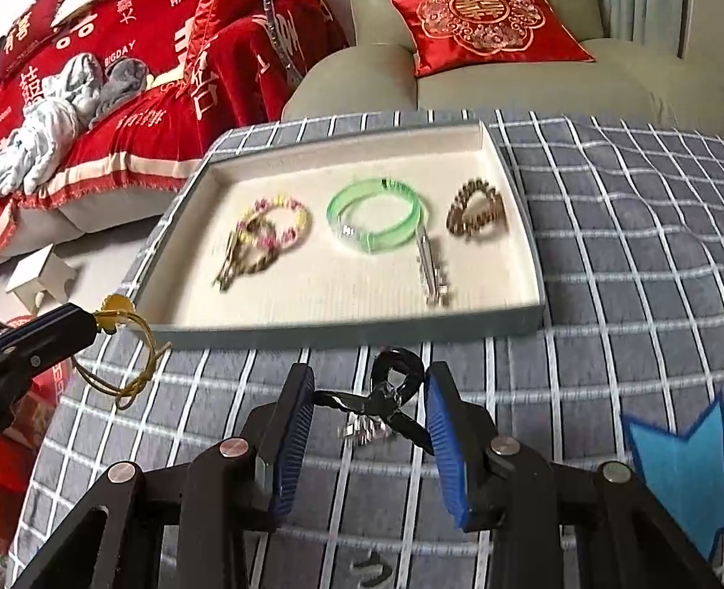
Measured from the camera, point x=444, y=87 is 64.7 cm away.
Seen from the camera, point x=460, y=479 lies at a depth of 7.3 cm.
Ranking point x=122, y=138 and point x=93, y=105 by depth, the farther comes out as point x=93, y=105.
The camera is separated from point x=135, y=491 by 6.3 cm.
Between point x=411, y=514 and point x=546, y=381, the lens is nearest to point x=411, y=514.
